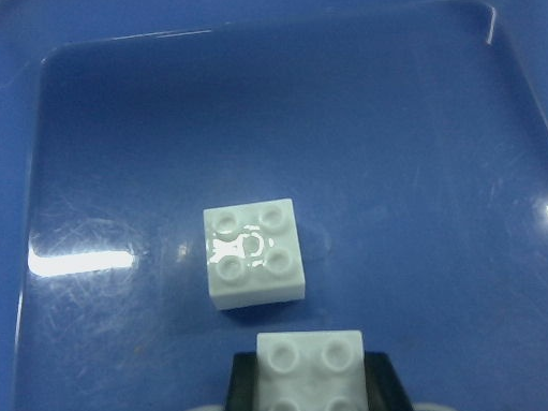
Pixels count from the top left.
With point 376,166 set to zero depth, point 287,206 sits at -2.9 cm.
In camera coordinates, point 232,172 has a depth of 20.6 cm.
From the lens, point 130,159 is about 21.1 cm away.
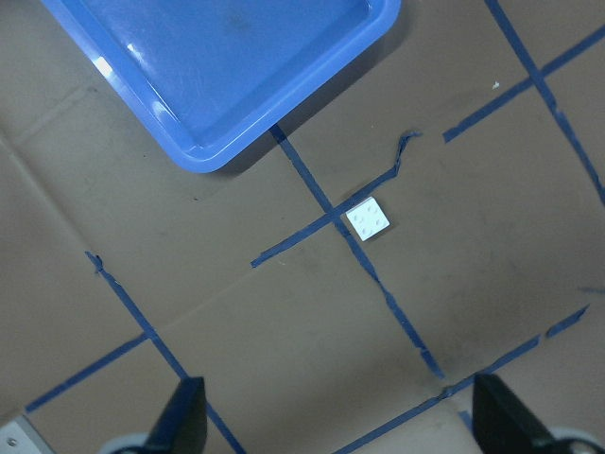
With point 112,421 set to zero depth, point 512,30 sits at -8.5 cm.
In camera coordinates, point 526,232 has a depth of 45.3 cm.
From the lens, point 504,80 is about 42.9 cm away.
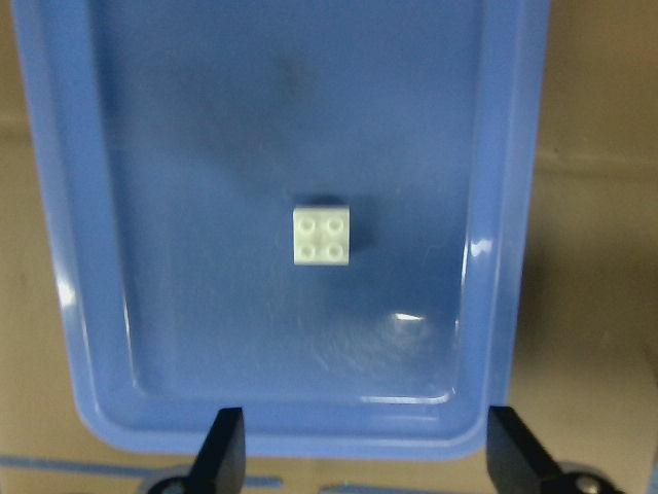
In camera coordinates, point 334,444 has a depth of 29.5 cm.
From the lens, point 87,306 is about 28.0 cm away.
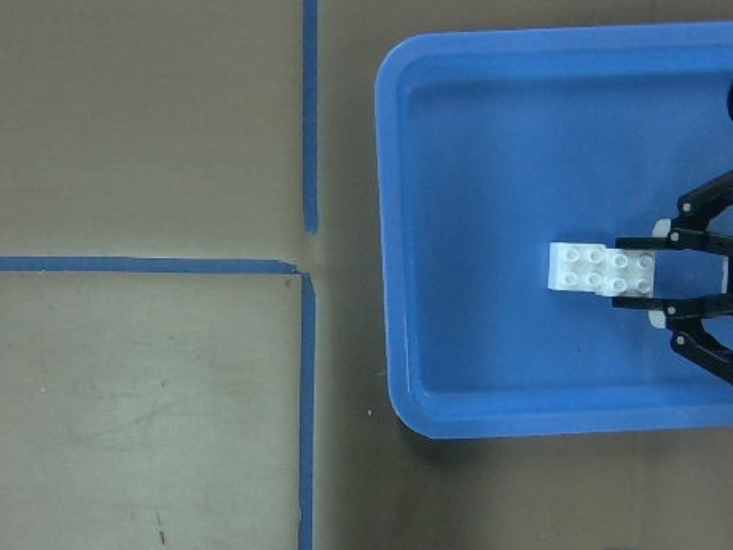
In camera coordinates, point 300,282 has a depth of 51.8 cm.
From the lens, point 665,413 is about 51.0 cm away.
